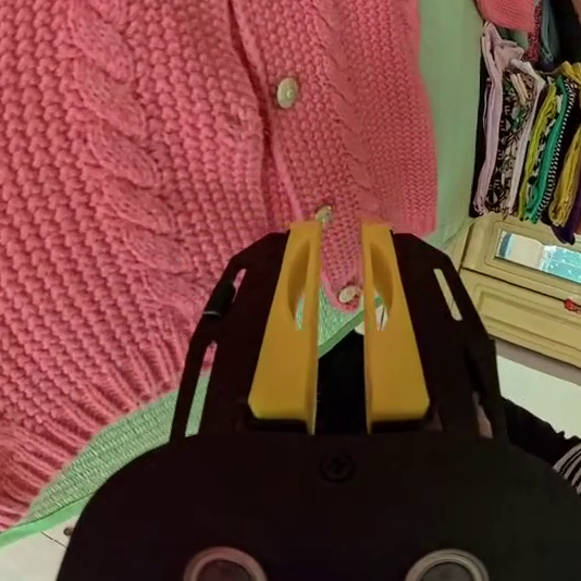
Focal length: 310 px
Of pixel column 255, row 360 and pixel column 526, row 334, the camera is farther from pixel column 526, row 334.
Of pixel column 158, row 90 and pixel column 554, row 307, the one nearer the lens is pixel column 158, row 90.
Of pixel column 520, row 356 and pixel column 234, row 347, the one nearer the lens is pixel column 234, row 347.
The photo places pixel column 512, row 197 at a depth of 445 mm.
